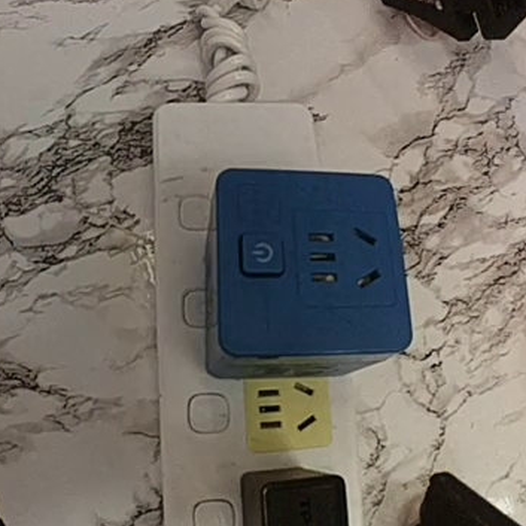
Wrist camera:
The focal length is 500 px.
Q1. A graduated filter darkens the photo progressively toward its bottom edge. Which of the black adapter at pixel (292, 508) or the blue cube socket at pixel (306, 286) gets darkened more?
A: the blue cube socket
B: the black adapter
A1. B

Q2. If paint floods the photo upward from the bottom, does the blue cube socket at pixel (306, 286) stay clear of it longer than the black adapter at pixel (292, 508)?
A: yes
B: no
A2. A

